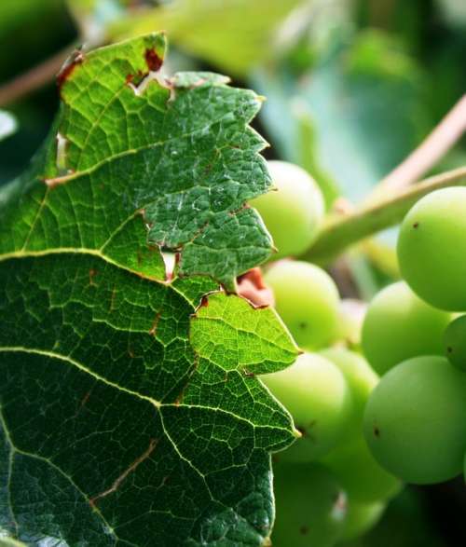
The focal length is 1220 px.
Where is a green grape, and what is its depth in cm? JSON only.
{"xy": [313, 404], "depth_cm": 17.7}
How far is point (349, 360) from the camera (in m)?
0.191
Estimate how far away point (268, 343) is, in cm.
16.2
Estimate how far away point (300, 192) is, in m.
0.188
